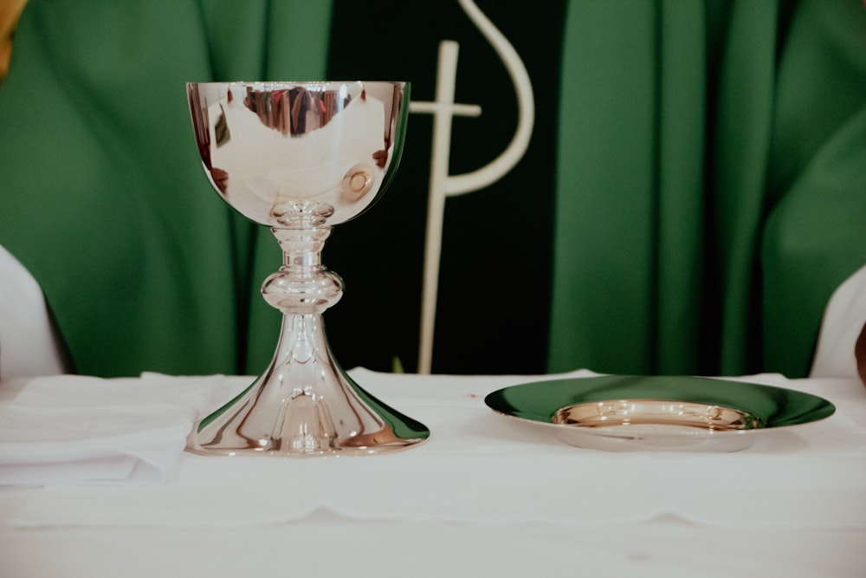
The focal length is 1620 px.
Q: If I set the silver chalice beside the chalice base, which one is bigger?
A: silver chalice
